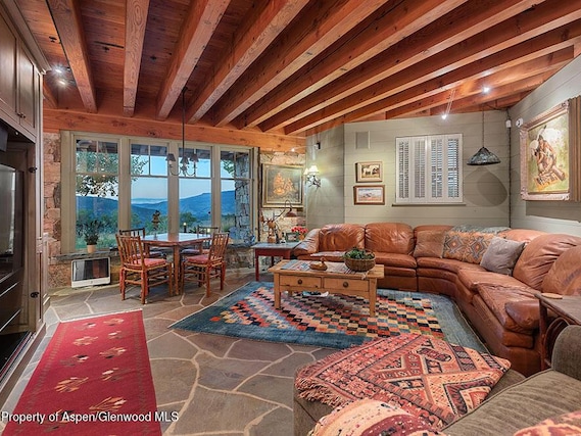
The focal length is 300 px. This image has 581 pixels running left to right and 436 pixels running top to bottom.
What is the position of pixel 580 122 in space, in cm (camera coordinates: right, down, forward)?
(284, -94, 301)

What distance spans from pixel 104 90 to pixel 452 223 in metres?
5.87

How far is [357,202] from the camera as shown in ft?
18.2

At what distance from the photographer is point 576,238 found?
2.91m

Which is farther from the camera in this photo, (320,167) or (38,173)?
(320,167)

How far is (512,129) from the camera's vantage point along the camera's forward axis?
15.2ft

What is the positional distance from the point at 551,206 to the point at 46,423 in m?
5.00

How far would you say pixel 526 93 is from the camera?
168 inches

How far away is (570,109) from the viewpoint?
3097 mm

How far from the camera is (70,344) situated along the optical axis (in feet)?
8.56

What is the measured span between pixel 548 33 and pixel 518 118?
178 cm

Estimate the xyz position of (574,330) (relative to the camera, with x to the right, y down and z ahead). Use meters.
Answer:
(1.29, 0.51, 1.39)

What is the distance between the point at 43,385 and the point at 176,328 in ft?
3.64

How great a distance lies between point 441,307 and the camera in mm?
3618

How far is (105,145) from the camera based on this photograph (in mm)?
4802

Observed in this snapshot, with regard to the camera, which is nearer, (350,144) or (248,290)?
(248,290)

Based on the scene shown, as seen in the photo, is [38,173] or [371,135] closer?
[38,173]

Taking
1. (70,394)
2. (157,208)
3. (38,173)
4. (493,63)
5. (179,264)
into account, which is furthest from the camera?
(157,208)

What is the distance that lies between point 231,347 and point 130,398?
0.87 m

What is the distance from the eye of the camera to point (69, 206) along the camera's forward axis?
4.51 meters

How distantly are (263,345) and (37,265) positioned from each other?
211cm

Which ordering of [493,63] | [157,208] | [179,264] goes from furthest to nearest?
[157,208]
[179,264]
[493,63]

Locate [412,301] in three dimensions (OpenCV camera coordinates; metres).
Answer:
(1.54, 1.06, 3.85)
